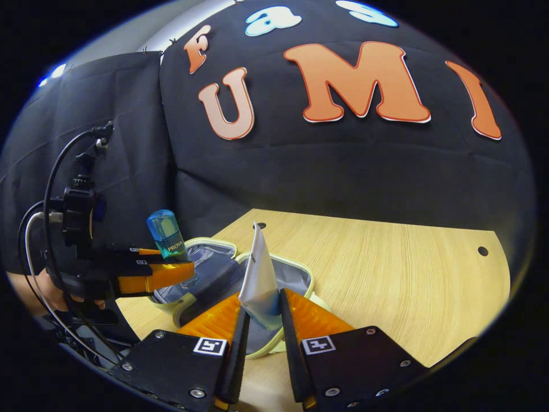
[request] Between the spot at (296, 193) and the spot at (376, 154), which is further from where the shot was taken?
[reply] the spot at (296, 193)
[request] Report the depth value at the spot at (223, 173).
[reply] 30.6in
[request] For this image, determine the depth of the spot at (197, 131).
[reply] 27.1in
[request] Find which of the spot at (177, 126) and the spot at (212, 293) lies farther from the camera.
[reply] the spot at (177, 126)
[request] Could you check if the spot at (402, 139) is closer to the camera than 10in? (Y/N)
[reply] N
